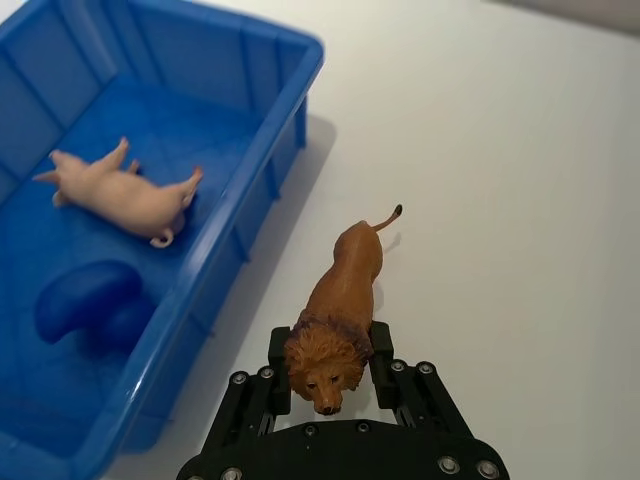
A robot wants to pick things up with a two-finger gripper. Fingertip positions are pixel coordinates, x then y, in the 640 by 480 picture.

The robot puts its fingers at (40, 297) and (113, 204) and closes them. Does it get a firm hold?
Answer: No

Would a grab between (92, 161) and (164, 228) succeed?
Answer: No

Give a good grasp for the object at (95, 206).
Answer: [[96, 244], [157, 152]]

